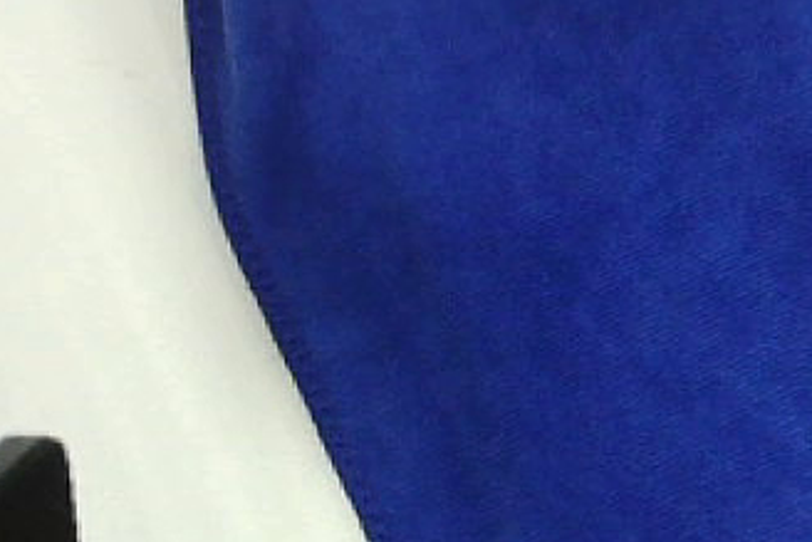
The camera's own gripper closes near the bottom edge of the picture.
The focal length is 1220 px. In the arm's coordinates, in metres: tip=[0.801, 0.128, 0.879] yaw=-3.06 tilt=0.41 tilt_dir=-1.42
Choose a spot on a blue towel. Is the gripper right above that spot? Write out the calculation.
Blue towel: pixel (743, 68)
Going straight down, the gripper lands at: (499, 369)
Gap right in the picture ≈ 0.054 m
Gap up in the picture ≈ 0.068 m
Picture right, in the arm's axes = (cos(yaw), sin(yaw)) = (cos(-3.06), sin(-3.06)) = (-0.997, -0.082)
Picture up, in the arm's axes = (-sin(yaw), cos(yaw)) = (0.082, -0.997)
Move = gap right · picture right + gap up · picture up = 0.054 · (-0.997, -0.082) + 0.068 · (0.082, -0.997) = (-0.048, -0.072) m
Target = tip + move = (0.801, 0.128) + (-0.048, -0.072) = (0.753, 0.056) m
Length of the move = √((-0.048)² + (-0.072)²) = 0.087 m
Lined up (within 0.02 m)? 0.087 ≥ 0.02, so no
